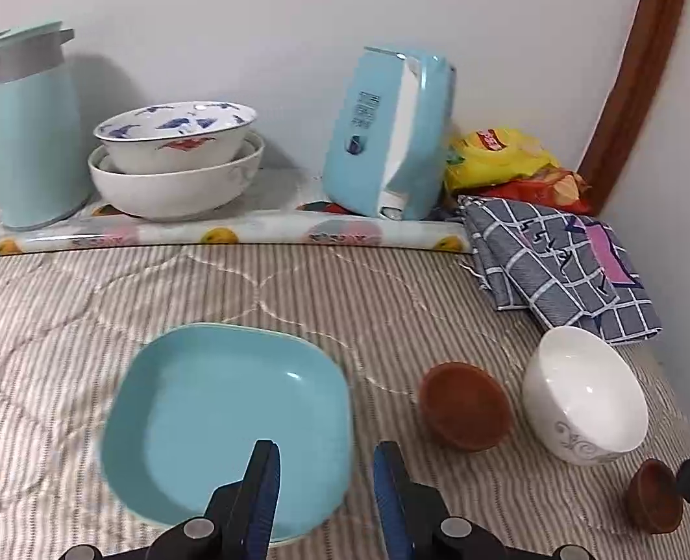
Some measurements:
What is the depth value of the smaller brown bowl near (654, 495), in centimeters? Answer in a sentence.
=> Looking through the camera, the smaller brown bowl near (654, 495) is about 23.4 cm away.
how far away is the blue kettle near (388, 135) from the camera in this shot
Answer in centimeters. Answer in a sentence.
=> The blue kettle near (388, 135) sits 40.0 cm from the camera.
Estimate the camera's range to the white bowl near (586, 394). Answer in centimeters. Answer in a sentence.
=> The camera is separated from the white bowl near (586, 394) by 29.4 cm.
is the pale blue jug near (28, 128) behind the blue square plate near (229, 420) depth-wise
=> yes
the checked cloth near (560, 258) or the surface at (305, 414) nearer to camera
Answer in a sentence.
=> Between the checked cloth near (560, 258) and the surface at (305, 414), the one closer to the camera is the surface at (305, 414).
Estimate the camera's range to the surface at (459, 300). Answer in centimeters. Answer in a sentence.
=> Measured from the camera, the surface at (459, 300) is 39.2 cm away.
